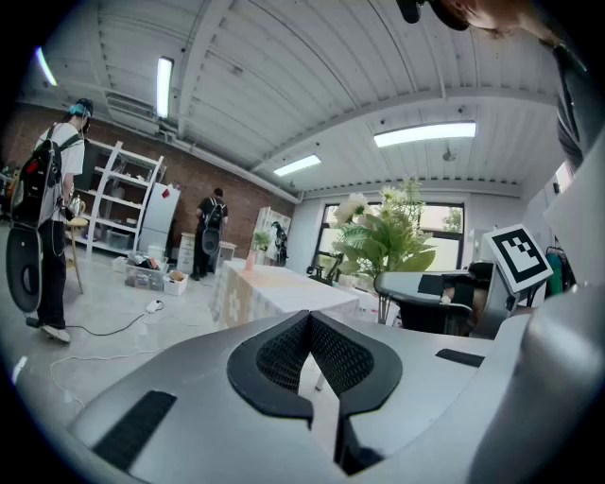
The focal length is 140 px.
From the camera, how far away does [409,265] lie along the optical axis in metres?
0.162

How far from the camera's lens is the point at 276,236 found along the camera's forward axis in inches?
136.49

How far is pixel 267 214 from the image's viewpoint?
12.426 ft

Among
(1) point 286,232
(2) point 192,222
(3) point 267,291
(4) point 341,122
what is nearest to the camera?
(3) point 267,291

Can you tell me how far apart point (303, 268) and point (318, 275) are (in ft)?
3.743

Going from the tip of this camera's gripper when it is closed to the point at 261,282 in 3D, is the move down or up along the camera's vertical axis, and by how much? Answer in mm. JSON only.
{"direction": "down", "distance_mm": 166}

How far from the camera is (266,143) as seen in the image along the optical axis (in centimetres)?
252.5

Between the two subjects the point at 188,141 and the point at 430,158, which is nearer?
the point at 430,158

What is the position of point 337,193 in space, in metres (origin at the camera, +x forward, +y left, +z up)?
(3.760, -0.829, 1.319)

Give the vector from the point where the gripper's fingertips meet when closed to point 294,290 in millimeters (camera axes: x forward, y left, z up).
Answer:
(638, 74, -213)

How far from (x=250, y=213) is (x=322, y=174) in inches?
87.46

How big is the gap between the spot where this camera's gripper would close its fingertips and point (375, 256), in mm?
113

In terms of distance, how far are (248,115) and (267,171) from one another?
6.161 ft

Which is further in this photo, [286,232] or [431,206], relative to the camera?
[286,232]

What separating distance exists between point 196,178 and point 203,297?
279.1 centimetres

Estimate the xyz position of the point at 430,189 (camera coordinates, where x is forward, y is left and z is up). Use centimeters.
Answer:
(223.9, -247.1, 103.8)

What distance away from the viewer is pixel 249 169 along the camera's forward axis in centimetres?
359.2

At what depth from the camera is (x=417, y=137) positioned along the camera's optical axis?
1.191 m

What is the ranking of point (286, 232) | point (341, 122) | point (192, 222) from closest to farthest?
point (341, 122), point (192, 222), point (286, 232)

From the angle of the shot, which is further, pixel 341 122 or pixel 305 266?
pixel 305 266

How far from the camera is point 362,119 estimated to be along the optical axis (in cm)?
144.2

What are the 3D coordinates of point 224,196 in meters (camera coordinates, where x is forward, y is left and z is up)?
(3.304, 2.116, 1.169)

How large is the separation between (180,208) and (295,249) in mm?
3358

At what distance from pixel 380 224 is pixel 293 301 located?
0.516 metres

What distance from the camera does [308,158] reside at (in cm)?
227.2

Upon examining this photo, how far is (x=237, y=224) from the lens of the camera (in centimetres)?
363.8

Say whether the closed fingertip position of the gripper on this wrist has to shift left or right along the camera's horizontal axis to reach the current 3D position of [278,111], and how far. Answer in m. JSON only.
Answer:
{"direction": "left", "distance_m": 0.436}
